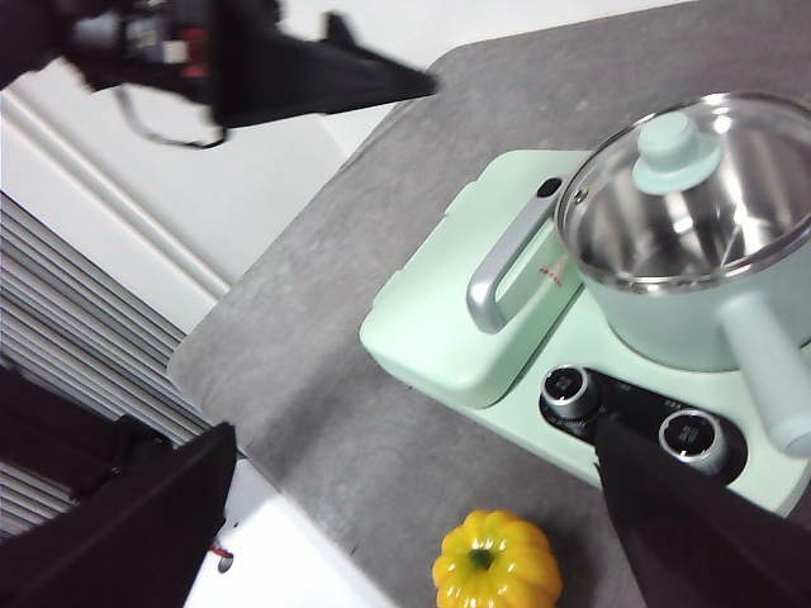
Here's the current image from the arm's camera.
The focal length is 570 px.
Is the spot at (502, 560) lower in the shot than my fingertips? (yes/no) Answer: Yes.
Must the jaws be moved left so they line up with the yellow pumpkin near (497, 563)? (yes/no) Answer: No.
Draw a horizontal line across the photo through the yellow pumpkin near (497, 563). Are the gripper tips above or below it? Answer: Above.
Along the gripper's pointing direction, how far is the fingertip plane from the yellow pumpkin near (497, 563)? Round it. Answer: Approximately 0.17 m.
